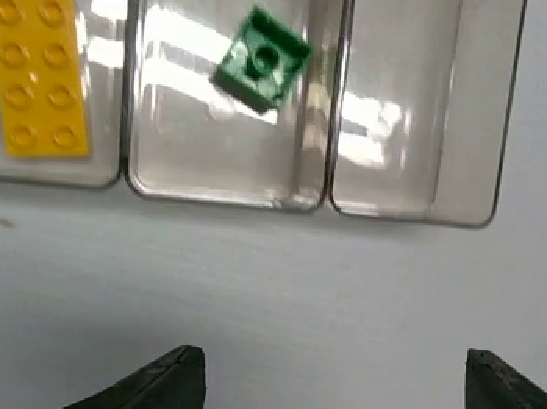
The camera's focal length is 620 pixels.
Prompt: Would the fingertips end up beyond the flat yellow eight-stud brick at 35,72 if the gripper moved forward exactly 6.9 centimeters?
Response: no

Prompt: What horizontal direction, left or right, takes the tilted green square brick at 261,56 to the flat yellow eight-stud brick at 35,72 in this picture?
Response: left

